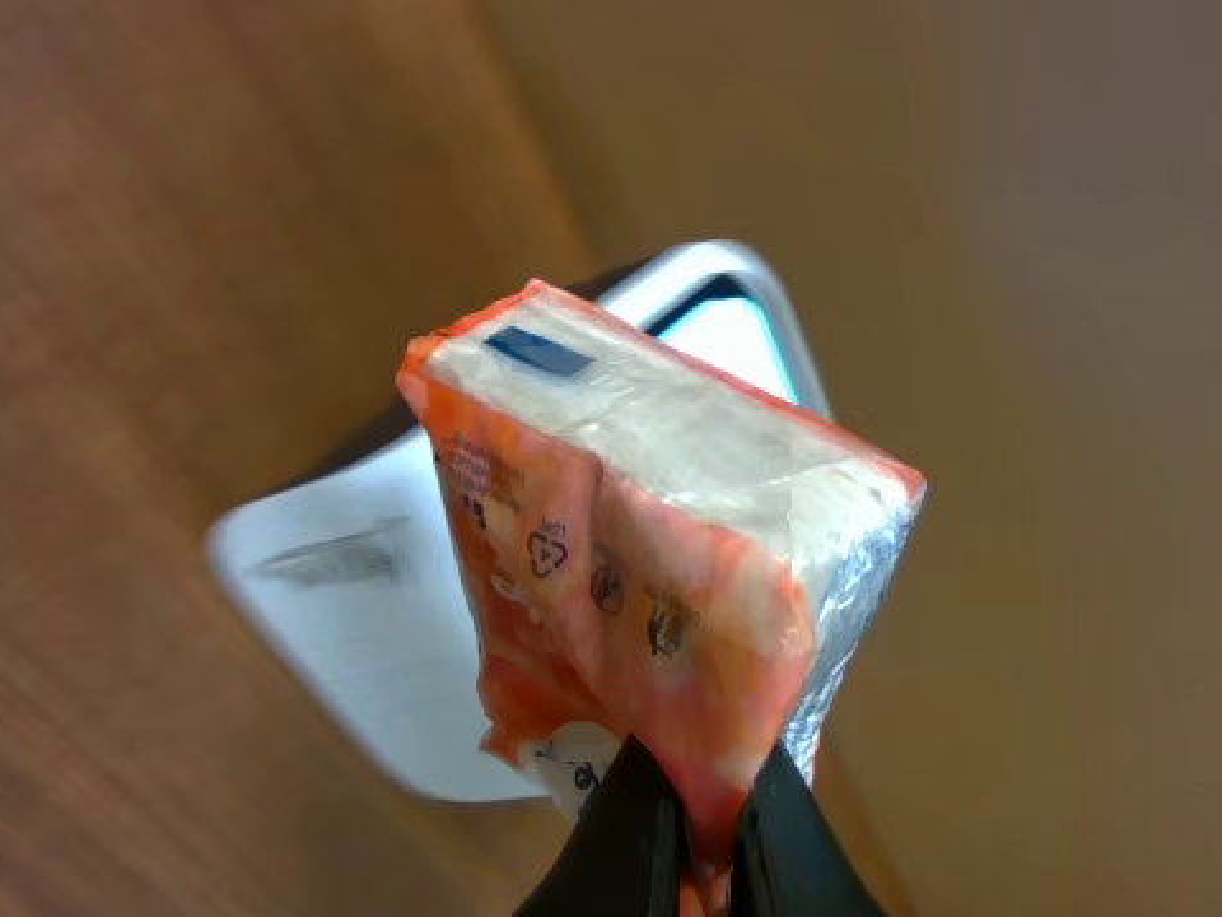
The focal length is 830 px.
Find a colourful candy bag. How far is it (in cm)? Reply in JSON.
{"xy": [678, 518], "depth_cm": 7.2}
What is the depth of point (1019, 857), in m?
0.412
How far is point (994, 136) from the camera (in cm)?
23.5
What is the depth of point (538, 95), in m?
0.278
